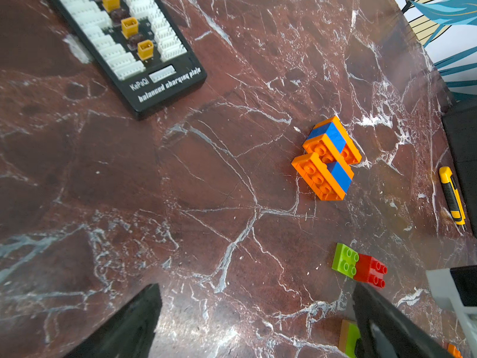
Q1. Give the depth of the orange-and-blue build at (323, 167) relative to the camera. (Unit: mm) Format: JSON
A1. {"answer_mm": 217}

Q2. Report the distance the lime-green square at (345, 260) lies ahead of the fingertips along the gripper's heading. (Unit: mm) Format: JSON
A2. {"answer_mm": 119}

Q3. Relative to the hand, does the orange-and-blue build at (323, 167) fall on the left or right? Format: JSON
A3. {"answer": "right"}

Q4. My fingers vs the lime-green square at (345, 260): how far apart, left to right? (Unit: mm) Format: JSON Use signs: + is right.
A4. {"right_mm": 113}

